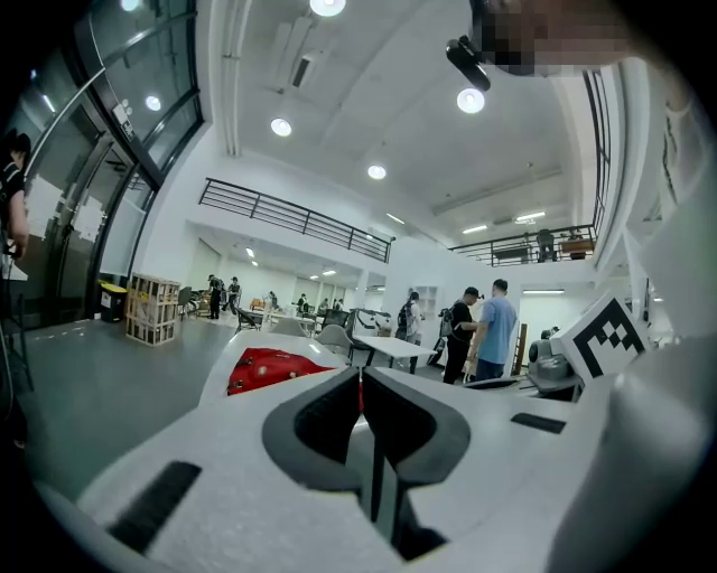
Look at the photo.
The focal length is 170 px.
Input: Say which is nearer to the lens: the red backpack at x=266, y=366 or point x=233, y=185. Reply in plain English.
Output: The red backpack at x=266, y=366 is closer.
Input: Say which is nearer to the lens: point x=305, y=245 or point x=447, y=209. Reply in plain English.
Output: Point x=305, y=245 is closer.
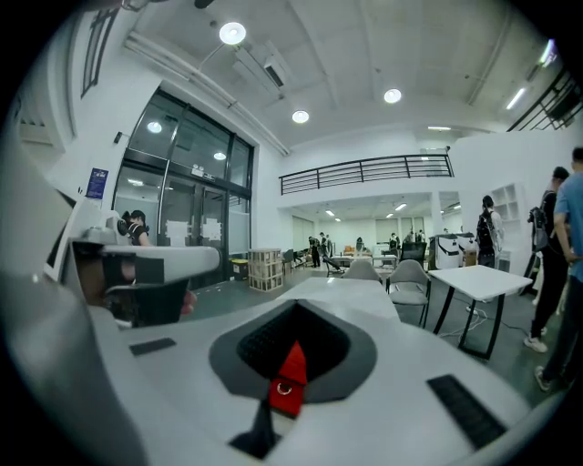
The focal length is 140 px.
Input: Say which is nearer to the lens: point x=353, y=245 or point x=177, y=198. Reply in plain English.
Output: Point x=177, y=198 is closer.
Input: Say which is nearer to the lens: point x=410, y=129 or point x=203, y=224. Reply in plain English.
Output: Point x=203, y=224 is closer.
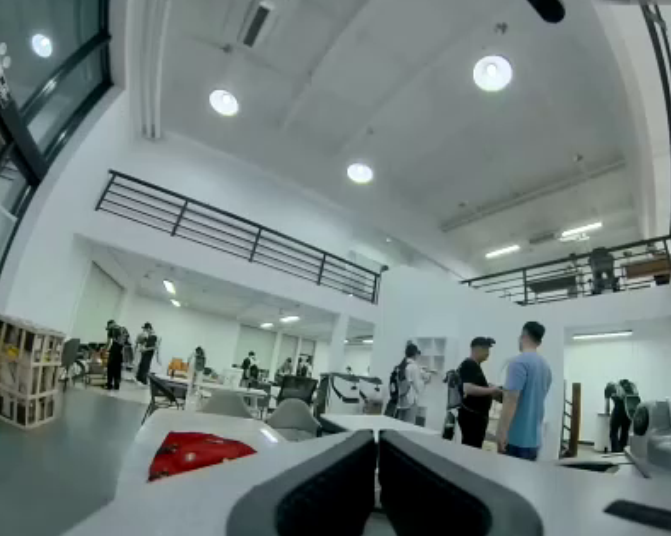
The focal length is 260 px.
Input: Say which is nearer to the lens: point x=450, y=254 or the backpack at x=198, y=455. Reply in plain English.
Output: The backpack at x=198, y=455 is closer.
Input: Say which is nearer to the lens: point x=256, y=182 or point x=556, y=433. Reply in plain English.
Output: Point x=556, y=433 is closer.
